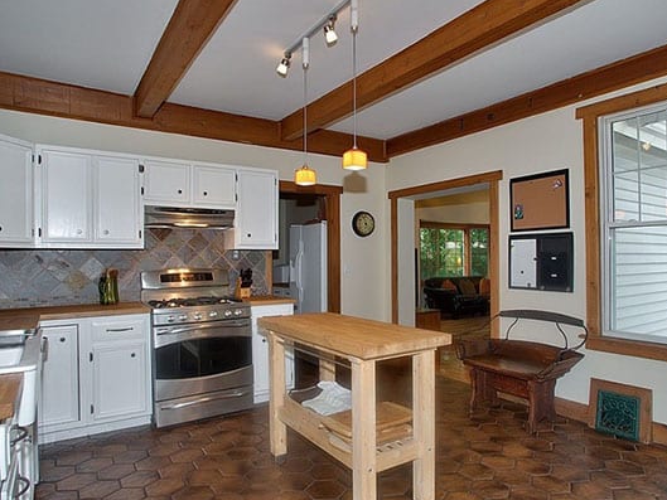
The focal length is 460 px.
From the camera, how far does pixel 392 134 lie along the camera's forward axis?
17.7ft

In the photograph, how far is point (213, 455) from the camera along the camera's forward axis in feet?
10.3

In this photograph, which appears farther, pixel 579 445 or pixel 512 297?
pixel 512 297

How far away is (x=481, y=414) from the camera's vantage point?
3.74 meters

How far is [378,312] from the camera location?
5747mm

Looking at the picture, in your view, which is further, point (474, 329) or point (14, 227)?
point (474, 329)

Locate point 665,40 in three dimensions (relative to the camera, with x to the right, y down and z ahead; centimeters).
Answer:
(221, -139, 292)

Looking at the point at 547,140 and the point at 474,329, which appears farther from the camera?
the point at 474,329

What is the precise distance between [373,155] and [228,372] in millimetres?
3075

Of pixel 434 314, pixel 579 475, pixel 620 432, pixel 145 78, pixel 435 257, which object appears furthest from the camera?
pixel 435 257

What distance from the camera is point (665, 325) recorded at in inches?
123

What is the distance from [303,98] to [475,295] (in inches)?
279

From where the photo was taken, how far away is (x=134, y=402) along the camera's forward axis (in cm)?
371

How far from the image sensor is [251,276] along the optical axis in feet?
15.5

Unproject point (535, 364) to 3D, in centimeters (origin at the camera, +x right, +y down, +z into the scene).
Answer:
(167, 95, 362)

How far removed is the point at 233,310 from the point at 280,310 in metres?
0.46

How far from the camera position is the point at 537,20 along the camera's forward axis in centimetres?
241

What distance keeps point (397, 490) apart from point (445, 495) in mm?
272

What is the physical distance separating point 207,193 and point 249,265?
2.94 feet

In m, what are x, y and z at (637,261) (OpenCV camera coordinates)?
(2.34, 0.09, 3.34)

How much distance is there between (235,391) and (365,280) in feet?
7.27

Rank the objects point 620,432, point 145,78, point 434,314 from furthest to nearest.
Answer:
point 434,314 > point 145,78 > point 620,432

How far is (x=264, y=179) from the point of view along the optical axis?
455 cm
